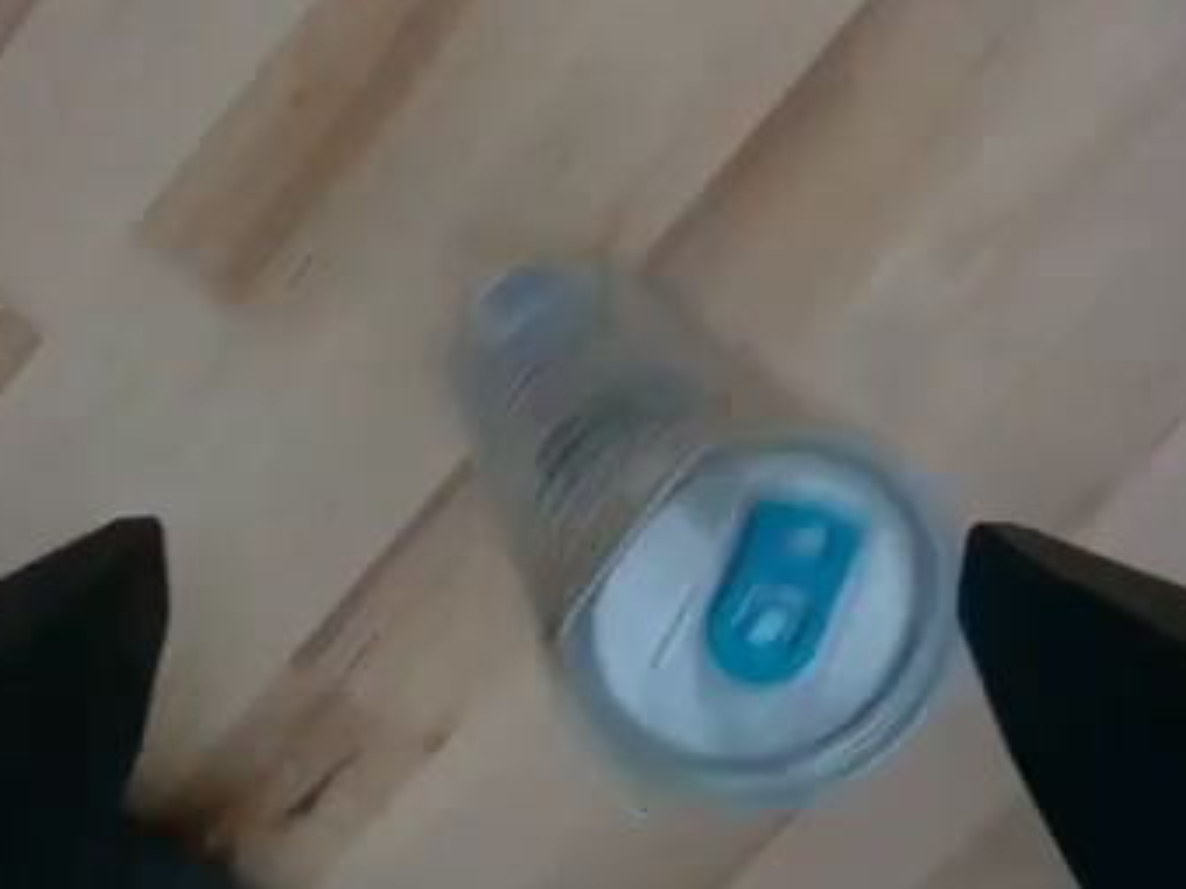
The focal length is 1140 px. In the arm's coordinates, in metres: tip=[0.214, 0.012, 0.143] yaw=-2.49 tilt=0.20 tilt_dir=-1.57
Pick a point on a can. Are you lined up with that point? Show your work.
Can: at (732, 544)
Spot straight below the gripper: (448, 343)
Gap right in the picture ≈ 0.023 m
Gap up in the picture ≈ -0.005 m
Picture right, in the arm's axes = (cos(yaw), sin(yaw)) = (cos(-2.49), sin(-2.49)) = (-0.795, -0.606)
Picture up, in the arm's axes = (-sin(yaw), cos(yaw)) = (0.606, -0.795)
Move = gap right × picture right + gap up × picture up = 0.023 × (-0.795, -0.606) + (-0.005) × (0.606, -0.795) = (-0.021, -0.010) m
Goal = tip + move = (0.214, 0.012) + (-0.021, -0.010) = (0.193, 0.002) m
Length of the move = √((-0.021)² + (-0.010)²) = 0.023 m
Lined up (within 0.02 m)? 0.023 ≥ 0.02, so no
